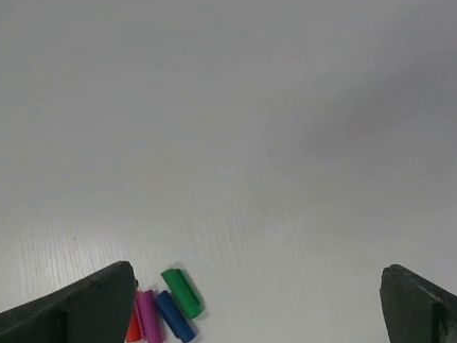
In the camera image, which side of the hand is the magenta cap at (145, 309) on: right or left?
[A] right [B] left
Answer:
B
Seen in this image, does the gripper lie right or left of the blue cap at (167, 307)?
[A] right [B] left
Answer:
A
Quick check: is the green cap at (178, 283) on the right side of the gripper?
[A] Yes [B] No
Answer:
B
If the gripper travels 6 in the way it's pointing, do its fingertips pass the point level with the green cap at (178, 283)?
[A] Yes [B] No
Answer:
A
